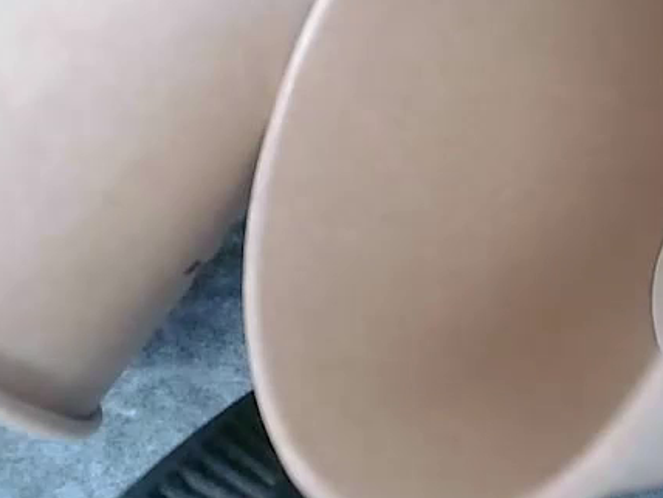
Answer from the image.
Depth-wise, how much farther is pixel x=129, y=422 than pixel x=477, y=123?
29 millimetres
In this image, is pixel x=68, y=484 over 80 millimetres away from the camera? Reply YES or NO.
YES
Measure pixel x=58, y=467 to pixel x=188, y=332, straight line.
36 millimetres
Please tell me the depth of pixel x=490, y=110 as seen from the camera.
114 millimetres
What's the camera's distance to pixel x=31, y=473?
147 millimetres
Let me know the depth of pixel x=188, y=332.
148 millimetres
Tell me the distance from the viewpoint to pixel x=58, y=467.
144 millimetres
